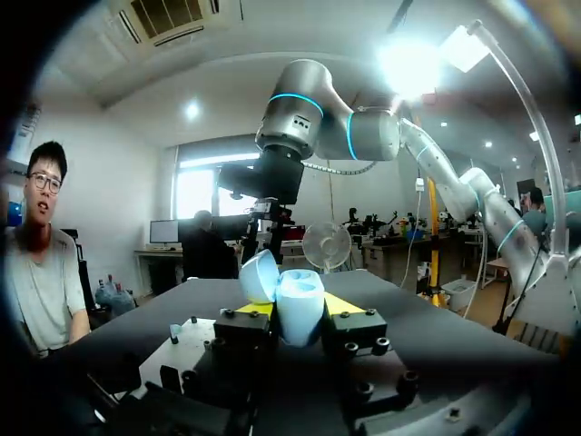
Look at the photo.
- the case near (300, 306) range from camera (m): 0.100
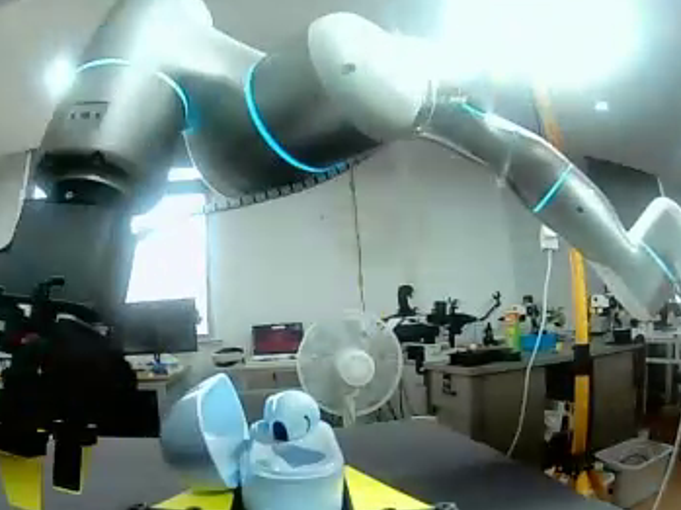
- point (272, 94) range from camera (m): 0.251
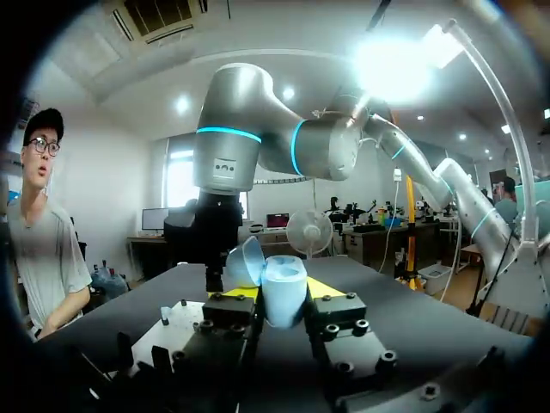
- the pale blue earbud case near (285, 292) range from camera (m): 0.101
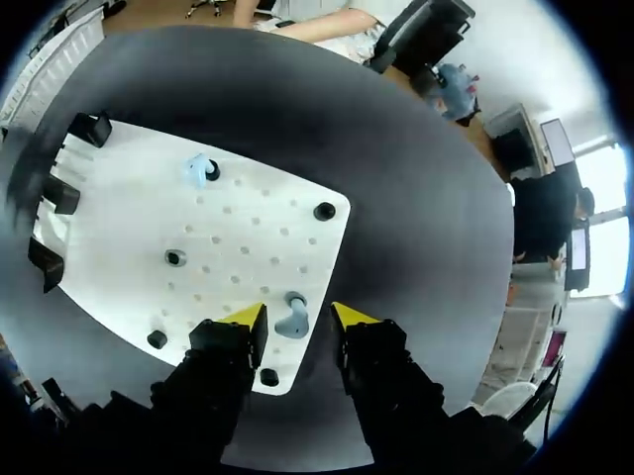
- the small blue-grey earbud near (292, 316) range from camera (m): 0.105
